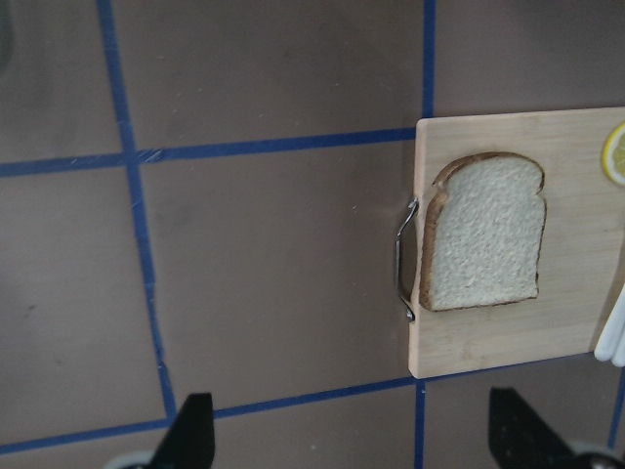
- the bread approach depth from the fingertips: 9.0 inches
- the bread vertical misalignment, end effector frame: up by 1.9 inches
